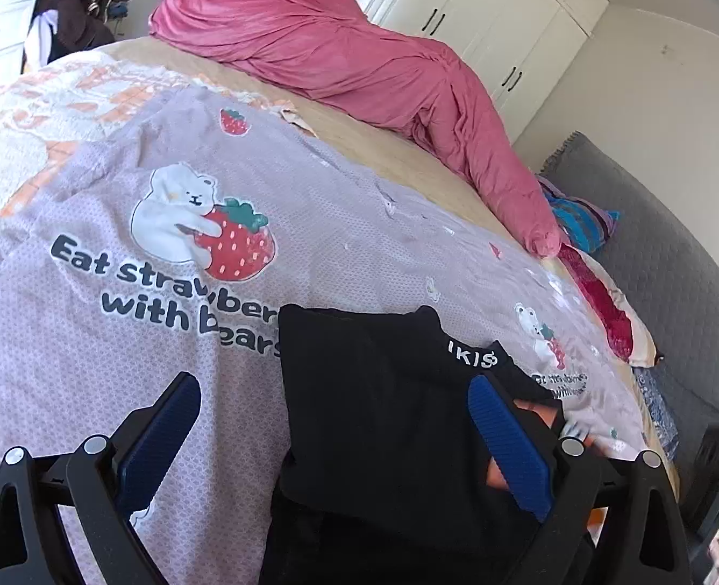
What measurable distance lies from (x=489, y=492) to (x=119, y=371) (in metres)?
0.315

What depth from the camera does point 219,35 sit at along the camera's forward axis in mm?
696

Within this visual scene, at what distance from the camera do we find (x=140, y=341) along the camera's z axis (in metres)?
0.186

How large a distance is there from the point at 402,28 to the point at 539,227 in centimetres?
192.2

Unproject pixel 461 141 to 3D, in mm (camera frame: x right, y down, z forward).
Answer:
(377, -539, 1075)

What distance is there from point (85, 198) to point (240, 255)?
16.2cm

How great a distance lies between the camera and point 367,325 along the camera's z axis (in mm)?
310

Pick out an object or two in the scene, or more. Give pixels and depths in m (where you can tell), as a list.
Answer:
- pink duvet (360, 62): 0.805 m
- small black garment (376, 428): 0.236 m
- lilac strawberry-print bedspread (64, 331): 0.153 m
- grey sofa (656, 245)

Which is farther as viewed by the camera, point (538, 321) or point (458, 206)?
point (458, 206)

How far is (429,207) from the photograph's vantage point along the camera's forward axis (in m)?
0.654

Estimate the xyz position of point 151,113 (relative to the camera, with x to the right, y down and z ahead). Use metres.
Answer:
(-0.290, -0.256, 0.352)

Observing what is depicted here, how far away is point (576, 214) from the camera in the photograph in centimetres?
134.2

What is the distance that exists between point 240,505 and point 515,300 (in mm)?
561

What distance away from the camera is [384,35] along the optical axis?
848mm

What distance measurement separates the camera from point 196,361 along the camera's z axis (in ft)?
0.664

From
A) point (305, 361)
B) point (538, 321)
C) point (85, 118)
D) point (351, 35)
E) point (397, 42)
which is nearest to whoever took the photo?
point (305, 361)

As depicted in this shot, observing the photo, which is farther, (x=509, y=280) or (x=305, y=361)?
(x=509, y=280)

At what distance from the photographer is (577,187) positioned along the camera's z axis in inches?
62.44
